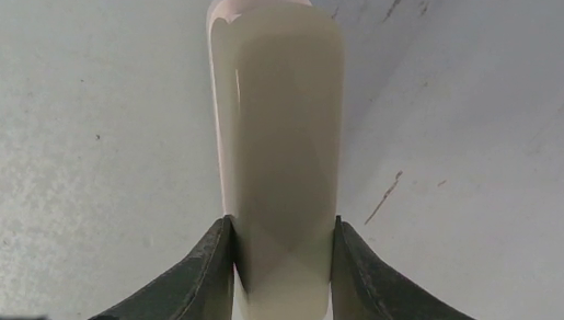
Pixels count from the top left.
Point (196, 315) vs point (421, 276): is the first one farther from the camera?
No.
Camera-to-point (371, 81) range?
Roughly 156 millimetres.
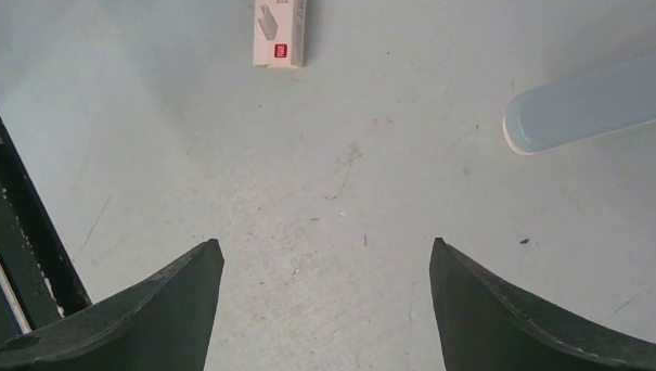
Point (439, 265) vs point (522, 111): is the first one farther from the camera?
No.
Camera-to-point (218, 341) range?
Roughly 348 millimetres.
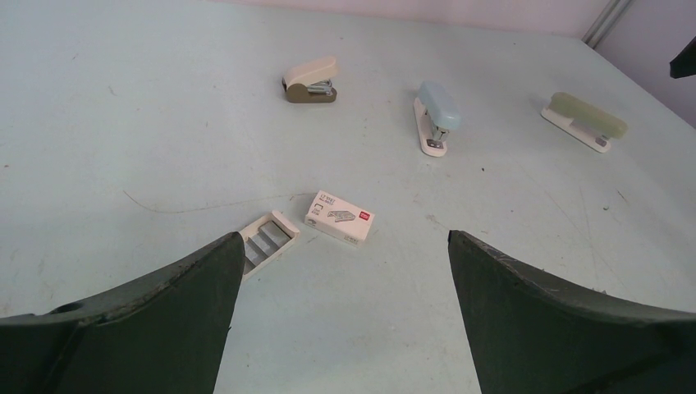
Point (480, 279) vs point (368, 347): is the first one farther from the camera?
No.
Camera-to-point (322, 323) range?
Roughly 260 millimetres.
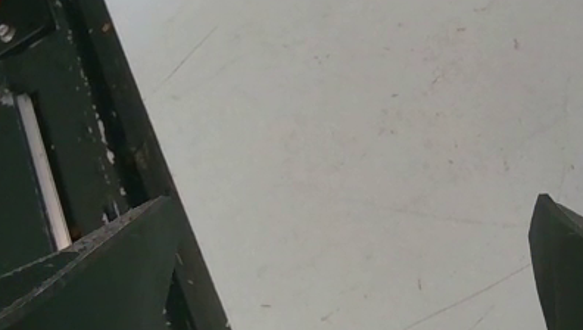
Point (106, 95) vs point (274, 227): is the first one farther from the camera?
Yes.
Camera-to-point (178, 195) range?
Roughly 442 millimetres.
